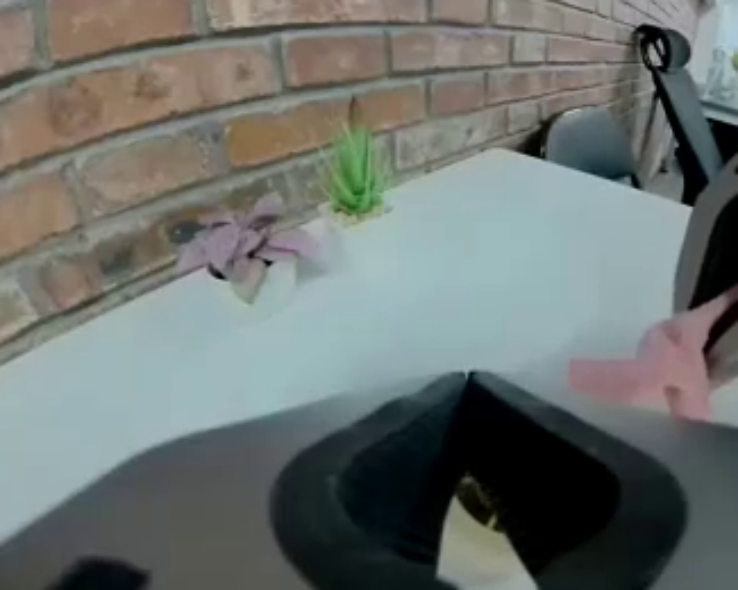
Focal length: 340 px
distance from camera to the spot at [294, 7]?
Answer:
approximately 230 mm
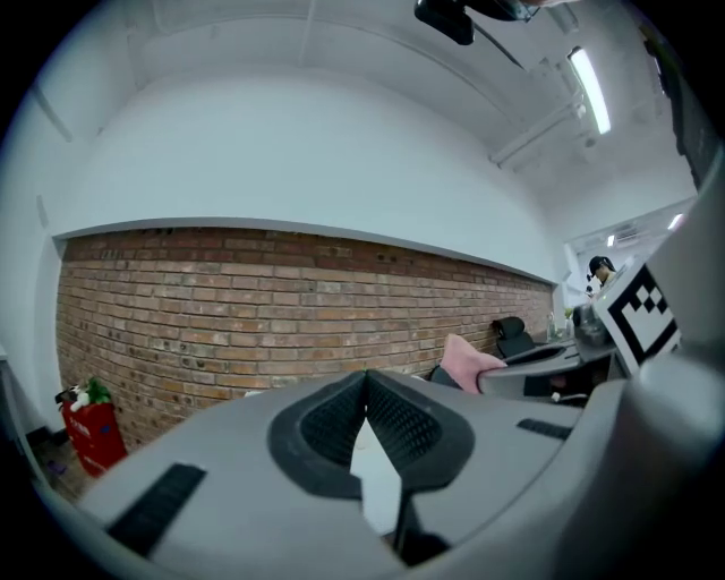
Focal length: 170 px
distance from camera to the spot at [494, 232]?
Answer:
approximately 1107 mm
